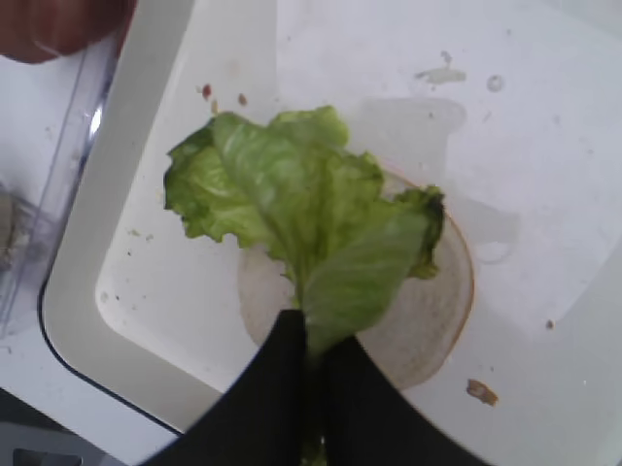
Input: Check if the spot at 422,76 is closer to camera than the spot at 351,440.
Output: no
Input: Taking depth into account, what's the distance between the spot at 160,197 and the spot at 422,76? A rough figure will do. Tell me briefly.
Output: That's roughly 12 cm.
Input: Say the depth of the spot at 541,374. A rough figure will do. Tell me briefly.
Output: Estimated at 19 cm.
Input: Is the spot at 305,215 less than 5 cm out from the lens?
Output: no
